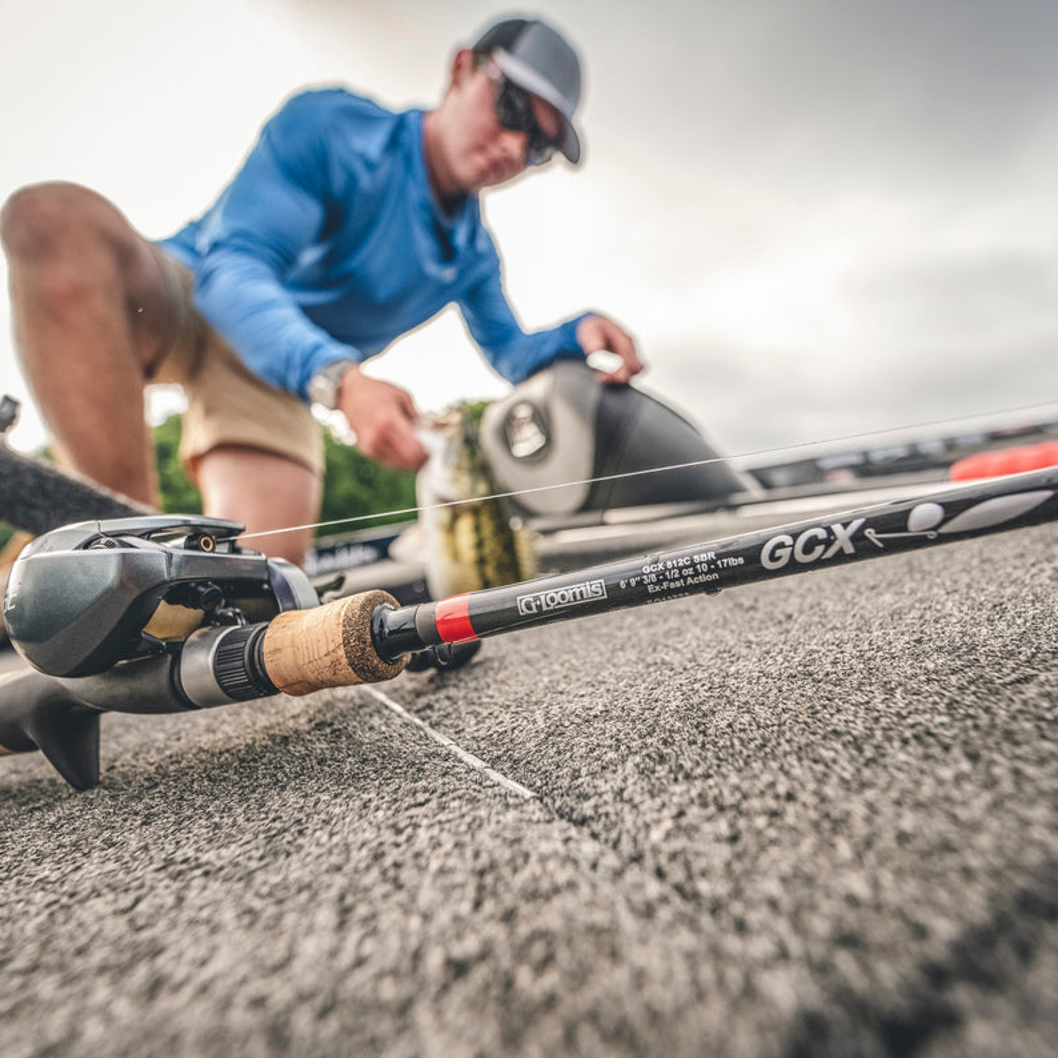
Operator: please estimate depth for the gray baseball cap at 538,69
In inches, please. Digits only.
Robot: 36.6
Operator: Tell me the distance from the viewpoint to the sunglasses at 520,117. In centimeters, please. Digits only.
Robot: 92.0
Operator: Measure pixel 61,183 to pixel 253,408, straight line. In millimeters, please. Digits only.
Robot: 313
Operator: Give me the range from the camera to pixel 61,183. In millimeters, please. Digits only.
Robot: 655
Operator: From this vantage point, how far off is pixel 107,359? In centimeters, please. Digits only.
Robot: 68.6
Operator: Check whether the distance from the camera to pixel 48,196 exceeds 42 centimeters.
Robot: Yes
